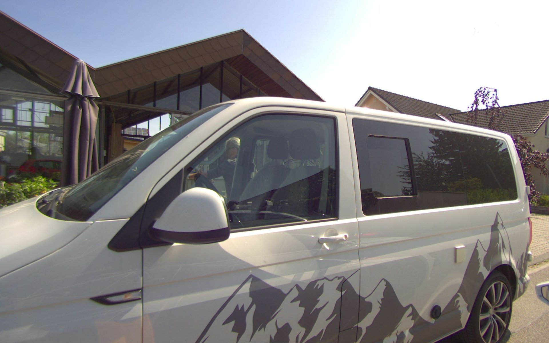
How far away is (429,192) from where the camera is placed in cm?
209

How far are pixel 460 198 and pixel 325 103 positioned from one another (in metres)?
1.46

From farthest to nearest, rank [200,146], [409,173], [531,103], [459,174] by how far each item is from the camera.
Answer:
[531,103]
[459,174]
[409,173]
[200,146]

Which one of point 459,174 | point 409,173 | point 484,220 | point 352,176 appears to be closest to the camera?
point 352,176

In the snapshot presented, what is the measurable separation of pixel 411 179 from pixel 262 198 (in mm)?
1110

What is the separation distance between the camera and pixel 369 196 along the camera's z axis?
66.1 inches

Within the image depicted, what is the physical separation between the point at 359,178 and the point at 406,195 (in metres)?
0.47

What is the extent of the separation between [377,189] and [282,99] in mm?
788

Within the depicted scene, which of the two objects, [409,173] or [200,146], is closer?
[200,146]

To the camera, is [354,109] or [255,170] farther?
[255,170]

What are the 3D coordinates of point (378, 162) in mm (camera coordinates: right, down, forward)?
(677, -71, 1870)

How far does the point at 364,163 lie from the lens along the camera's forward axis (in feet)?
5.49

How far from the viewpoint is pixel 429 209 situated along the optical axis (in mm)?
2000

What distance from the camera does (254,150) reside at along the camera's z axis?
149 centimetres

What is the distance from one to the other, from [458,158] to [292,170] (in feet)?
4.73

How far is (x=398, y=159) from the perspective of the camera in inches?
69.2

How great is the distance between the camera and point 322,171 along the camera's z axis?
63.8 inches

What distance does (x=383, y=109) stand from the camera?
1.97 metres

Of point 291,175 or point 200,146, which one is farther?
point 291,175

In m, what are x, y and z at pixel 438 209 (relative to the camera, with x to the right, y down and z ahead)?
(1.18, 0.25, 2.05)

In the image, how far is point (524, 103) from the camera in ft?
66.6

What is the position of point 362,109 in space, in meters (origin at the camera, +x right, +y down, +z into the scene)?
(0.60, -0.44, 1.97)

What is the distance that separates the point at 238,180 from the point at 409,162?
169cm
